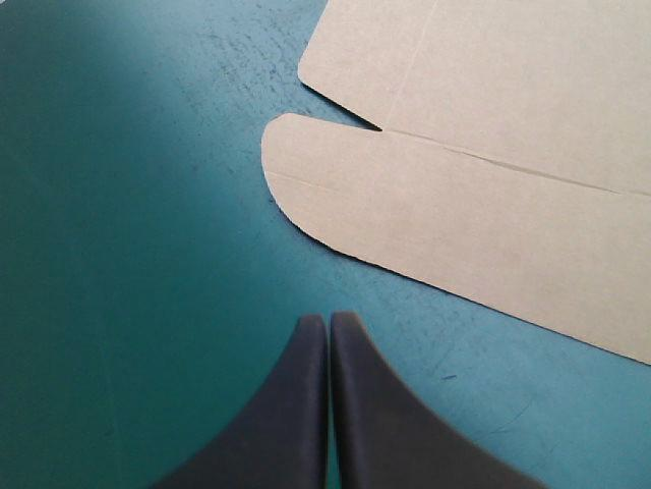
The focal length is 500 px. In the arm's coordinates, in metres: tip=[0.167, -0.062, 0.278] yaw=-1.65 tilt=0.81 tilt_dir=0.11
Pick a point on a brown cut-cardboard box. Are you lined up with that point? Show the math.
Brown cut-cardboard box: at (498, 191)
Going straight down, the gripper lands at: (396, 409)
Error right in the image ≈ 0.082 m
Error up in the image ≈ 0.136 m
Image right, in the arm's axes = (cos(yaw), sin(yaw)) = (cos(-1.65), sin(-1.65)) = (-0.079, -0.997)
Image up, in the arm's axes = (-sin(yaw), cos(yaw)) = (0.997, -0.079)
Move = error right × image right + error up × image up = 0.082 × (-0.079, -0.997) + 0.136 × (0.997, -0.079) = (0.129, -0.092) m
Goal = tip + move = (0.167, -0.062) + (0.129, -0.092) = (0.296, -0.154) m
Length of the move = √(0.129² + (-0.092)²) = 0.158 m
Lined up (within 0.02 m)? 0.158 ≥ 0.02, so no
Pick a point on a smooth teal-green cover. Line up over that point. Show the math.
Smooth teal-green cover: at (159, 280)
Going straight down, the gripper lands at: (396, 409)
Error right in the image ≈ -0.174 m
Error up in the image ≈ 0.101 m
Image right, in the arm's axes = (cos(yaw), sin(yaw)) = (cos(-1.65), sin(-1.65)) = (-0.079, -0.997)
Image up, in the arm's axes = (-sin(yaw), cos(yaw)) = (0.997, -0.079)
Move = error right × image right + error up × image up = -0.174 × (-0.079, -0.997) + 0.101 × (0.997, -0.079) = (0.114, 0.165) m
Goal = tip + move = (0.167, -0.062) + (0.114, 0.165) = (0.281, 0.103) m
Length of the move = √(0.114² + 0.165²) = 0.201 m
Already lined up (within 0.02 m)? 0.201 ≥ 0.02, so no
